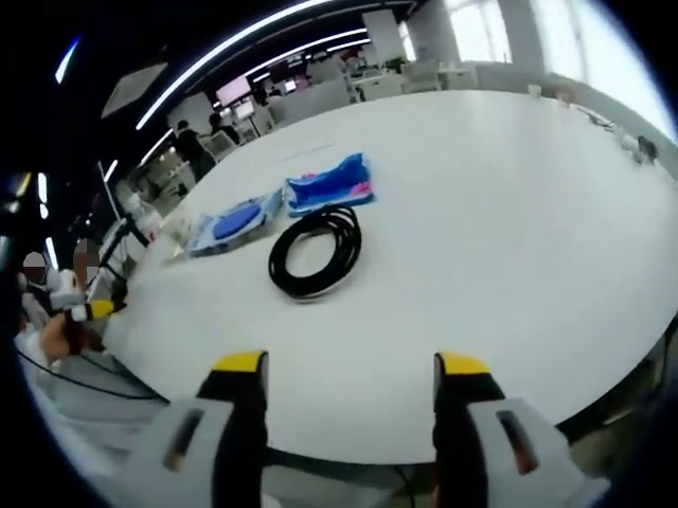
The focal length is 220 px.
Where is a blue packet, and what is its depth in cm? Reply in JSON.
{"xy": [329, 183], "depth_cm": 31.3}
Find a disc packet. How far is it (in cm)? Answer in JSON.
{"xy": [234, 227], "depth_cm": 32.9}
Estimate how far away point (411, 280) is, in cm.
18.7
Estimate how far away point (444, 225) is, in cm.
21.7
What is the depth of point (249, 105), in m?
2.691
